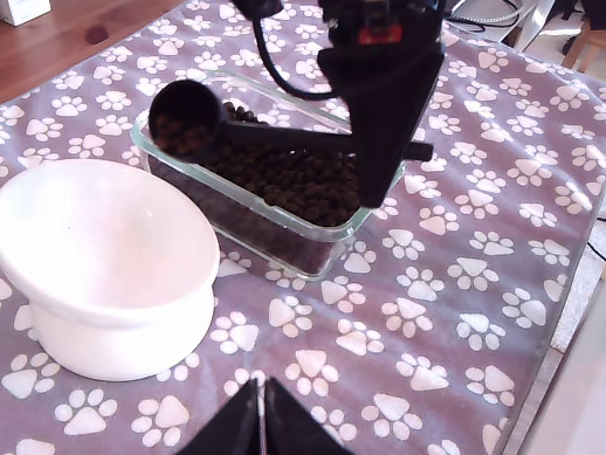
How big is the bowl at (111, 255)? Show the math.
Real size ≈ 14.6 cm
Edge pixels: (62, 161), (168, 366)
Size in the image = √((168 − 62)² + (366 − 161)²) = 231 px
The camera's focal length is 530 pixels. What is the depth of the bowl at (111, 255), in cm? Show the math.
Distance = focal length × real size / size in the image = 530 × 14.6 / 231 = 33.5 cm
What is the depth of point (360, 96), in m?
0.27
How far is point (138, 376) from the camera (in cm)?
32.8
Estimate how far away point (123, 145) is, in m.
0.47
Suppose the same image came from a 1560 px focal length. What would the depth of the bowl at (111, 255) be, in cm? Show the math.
Distance = focal length × real size / size in the image = 1560 × 14.6 / 231 = 98.6 cm
